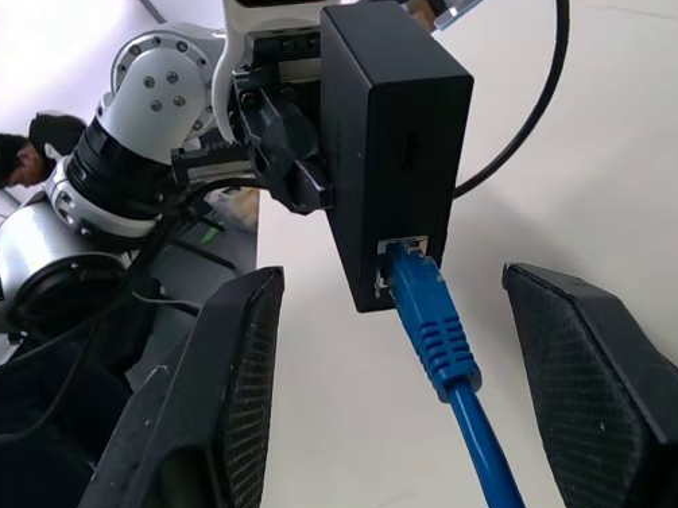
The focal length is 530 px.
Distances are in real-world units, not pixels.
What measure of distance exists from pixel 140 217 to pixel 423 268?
221mm

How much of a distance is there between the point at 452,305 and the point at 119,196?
0.23 m

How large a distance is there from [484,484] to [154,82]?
0.24 m

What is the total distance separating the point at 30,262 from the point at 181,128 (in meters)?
0.11

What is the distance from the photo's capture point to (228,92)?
0.655 feet

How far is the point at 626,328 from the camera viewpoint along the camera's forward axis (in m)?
0.07

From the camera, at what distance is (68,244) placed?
287mm

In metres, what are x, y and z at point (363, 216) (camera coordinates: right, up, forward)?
(0.006, 0.009, 0.123)

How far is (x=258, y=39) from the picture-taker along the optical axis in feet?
0.59

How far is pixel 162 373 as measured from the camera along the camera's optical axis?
0.223ft

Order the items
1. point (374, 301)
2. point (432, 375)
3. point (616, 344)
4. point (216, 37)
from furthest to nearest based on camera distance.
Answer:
point (216, 37)
point (374, 301)
point (432, 375)
point (616, 344)

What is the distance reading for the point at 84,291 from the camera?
0.29m

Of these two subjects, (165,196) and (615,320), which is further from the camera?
(165,196)

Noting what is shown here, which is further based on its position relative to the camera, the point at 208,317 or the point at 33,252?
the point at 33,252

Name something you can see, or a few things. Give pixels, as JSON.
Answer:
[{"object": "blue Ethernet cable", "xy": [437, 329]}]

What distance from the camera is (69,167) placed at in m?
0.29

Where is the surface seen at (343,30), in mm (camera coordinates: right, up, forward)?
(1, 52, 122)

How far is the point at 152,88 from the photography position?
0.26 metres
